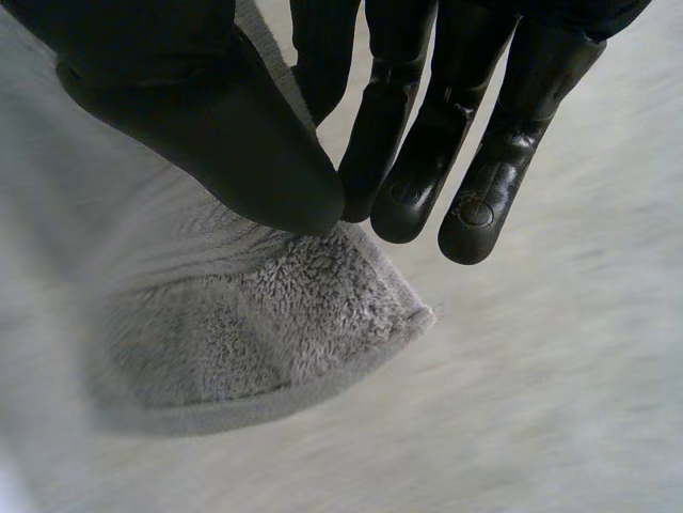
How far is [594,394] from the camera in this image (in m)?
0.617

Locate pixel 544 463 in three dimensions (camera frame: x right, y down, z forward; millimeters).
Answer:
(300, 304, 603)

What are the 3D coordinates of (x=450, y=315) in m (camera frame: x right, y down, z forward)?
(0.161, 0.089, 0.597)

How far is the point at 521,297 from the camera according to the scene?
2.008 feet

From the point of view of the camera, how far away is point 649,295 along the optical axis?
636mm

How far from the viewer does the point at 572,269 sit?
2.049 ft

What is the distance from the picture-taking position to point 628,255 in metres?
0.636

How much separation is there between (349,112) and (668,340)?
593 millimetres

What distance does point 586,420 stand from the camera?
2.014 feet

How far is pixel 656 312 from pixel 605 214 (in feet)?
0.556

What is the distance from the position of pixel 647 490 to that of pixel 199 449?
2.142 feet

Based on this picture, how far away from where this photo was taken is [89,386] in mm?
527

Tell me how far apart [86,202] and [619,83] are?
0.798m

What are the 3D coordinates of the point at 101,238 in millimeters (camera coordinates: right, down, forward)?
(-304, -18, 539)

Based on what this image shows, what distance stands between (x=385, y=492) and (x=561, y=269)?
40.7 centimetres

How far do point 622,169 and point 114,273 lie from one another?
75.1cm

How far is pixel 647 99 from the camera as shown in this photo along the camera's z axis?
655 millimetres

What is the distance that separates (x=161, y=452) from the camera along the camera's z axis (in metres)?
0.535
